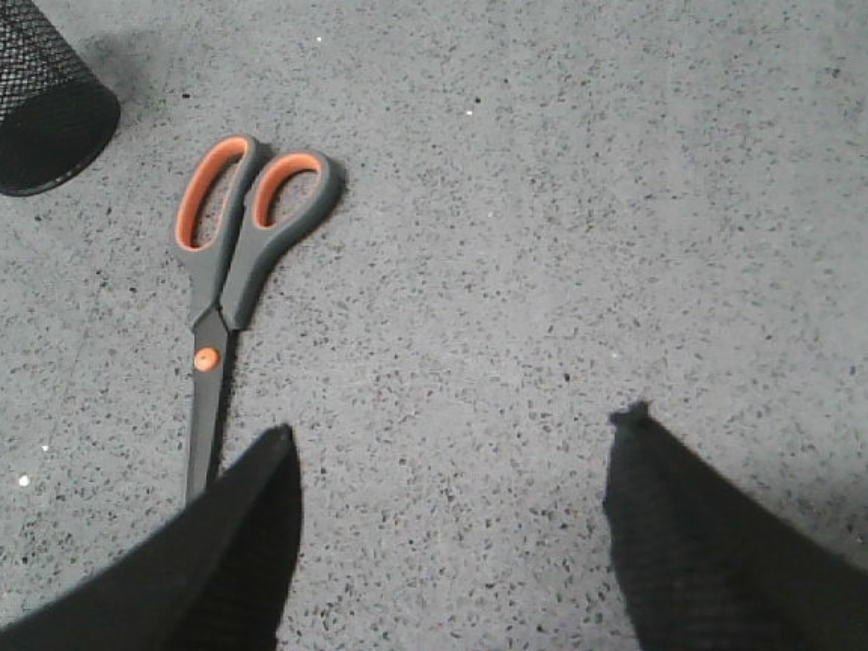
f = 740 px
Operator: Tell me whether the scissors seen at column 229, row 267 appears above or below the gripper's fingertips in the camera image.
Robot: Above.
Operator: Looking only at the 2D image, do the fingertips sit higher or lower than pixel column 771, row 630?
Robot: Higher.
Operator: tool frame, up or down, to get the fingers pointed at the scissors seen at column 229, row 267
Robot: Down.
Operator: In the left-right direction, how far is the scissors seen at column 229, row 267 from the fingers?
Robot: Left 0.099 meters.
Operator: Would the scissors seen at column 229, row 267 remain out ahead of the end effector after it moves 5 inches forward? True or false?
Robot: True.
